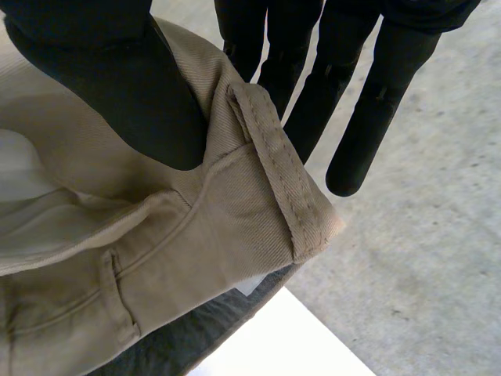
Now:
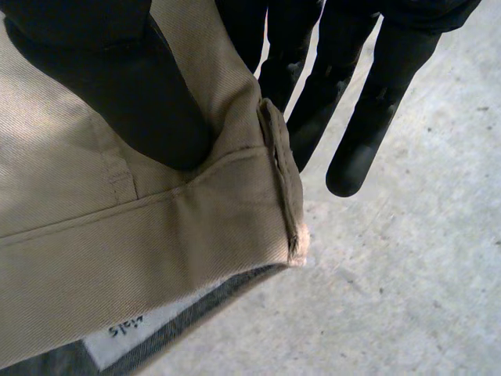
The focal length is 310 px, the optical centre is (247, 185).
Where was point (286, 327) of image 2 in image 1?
[455, 128]
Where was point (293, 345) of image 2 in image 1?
[468, 150]
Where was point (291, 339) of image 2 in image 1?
[465, 142]
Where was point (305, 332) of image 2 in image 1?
[487, 130]
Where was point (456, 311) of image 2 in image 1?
out of view
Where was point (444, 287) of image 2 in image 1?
out of view
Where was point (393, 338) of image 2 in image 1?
out of view
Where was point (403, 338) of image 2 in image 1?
out of view
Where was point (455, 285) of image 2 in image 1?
out of view
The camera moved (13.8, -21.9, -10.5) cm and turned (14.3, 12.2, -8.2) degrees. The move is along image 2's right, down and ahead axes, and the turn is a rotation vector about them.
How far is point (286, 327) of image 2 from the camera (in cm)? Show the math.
Same point in image 1: (455, 128)
Lens distortion: small
Corrected for the turn = (455, 128) rotated by (-14.3, -12.2, 8.2) degrees = (370, 230)
Shift in y = 230 − 327 = -97 px
Pixels from centre = 230 − 185 = 45 px
Depth = (focal length × move down − pixels from centre × move ahead) / shift = (310 × (-21.9) − 45 × (-10.5)) / (-97) = (-6789 − (-472.5)) / (-97) = -6316.5 / (-97) = 65.1 cm
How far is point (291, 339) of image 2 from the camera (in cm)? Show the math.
Same point in image 1: (465, 142)
Lens distortion: small
Corrected for the turn = (465, 142) rotated by (-14.3, -12.2, 8.2) degrees = (377, 244)
Shift in y = 244 − 339 = -95 px
Pixels from centre = 244 − 185 = 59 px
Depth = (focal length × move down − pixels from centre × move ahead) / shift = (310 × (-21.9) − 59 × (-10.5)) / (-95) = (-6789 − (-619.5)) / (-95) = -6169.5 / (-95) = 64.9 cm
